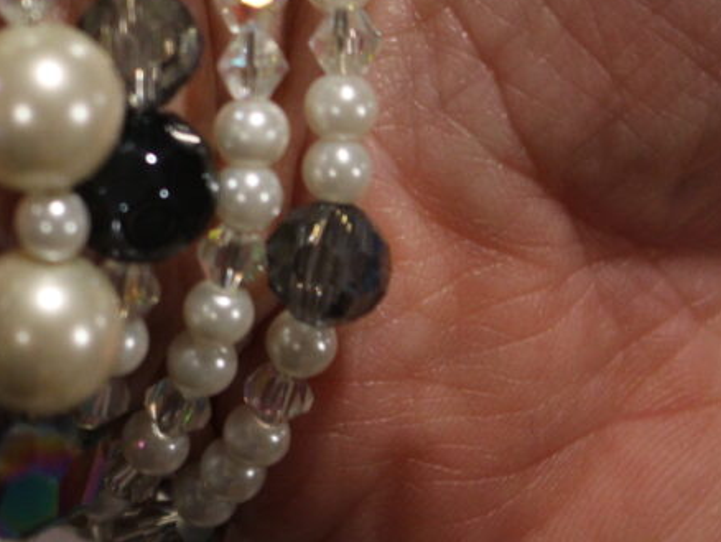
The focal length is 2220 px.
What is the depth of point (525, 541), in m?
0.18
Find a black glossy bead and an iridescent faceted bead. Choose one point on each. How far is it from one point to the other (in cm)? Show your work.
Black glossy bead: at (150, 190), depth ≈ 15.0 cm
Iridescent faceted bead: at (30, 478), depth ≈ 15.1 cm
Difference across the image ≈ 2.1 cm
Depth difference = 15.1 − 15.0 = 0.1 cm
Straight-line distance = √(difference across the image² + depth difference²) = √(2.1² + 0.1²) = 2.1 cm
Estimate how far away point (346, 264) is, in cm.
15.7
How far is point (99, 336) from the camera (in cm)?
14.5
